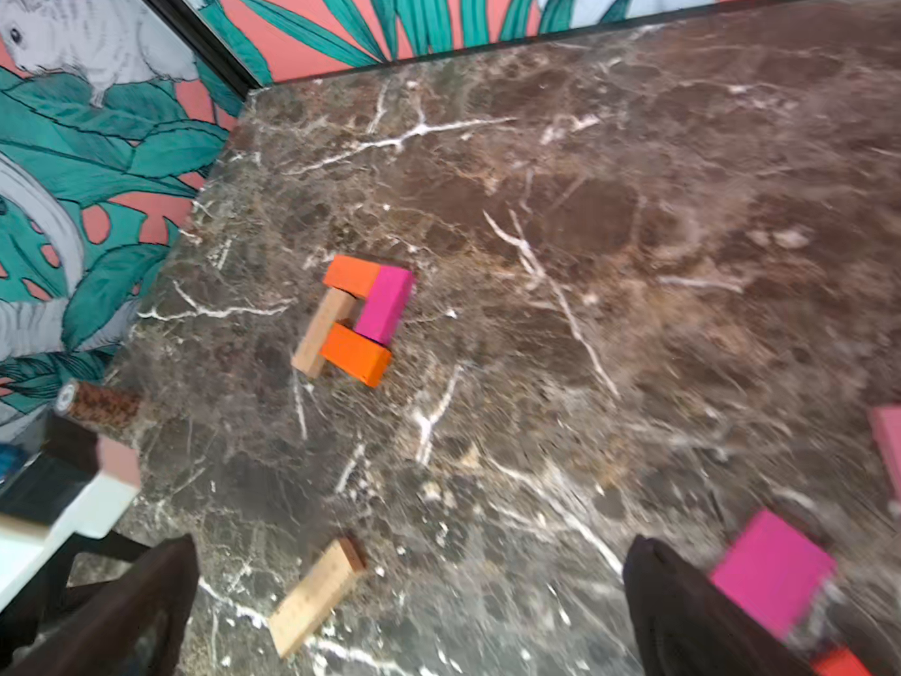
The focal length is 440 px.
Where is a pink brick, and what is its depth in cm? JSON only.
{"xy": [392, 287], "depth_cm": 36.3}
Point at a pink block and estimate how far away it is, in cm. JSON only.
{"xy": [771, 573], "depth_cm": 19.3}
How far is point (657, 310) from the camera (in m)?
0.269
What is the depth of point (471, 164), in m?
0.390
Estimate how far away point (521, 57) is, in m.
0.408
